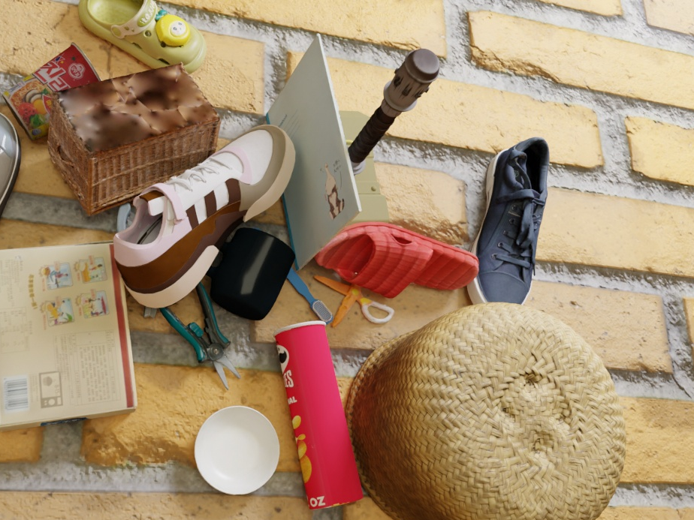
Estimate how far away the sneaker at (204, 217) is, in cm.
84.0
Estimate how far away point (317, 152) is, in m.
0.897
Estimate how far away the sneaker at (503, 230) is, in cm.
100.7
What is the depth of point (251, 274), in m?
0.839
